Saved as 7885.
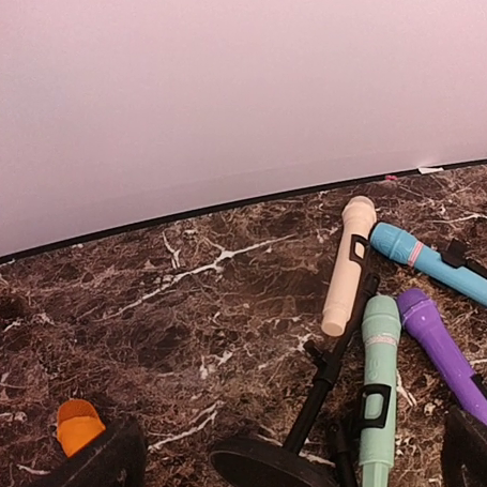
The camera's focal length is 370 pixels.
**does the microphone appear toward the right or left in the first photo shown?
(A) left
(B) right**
(B) right

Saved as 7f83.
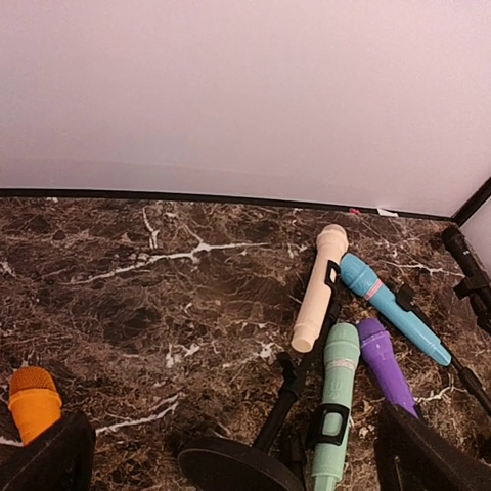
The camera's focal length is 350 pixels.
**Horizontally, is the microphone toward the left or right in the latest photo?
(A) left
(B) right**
(B) right

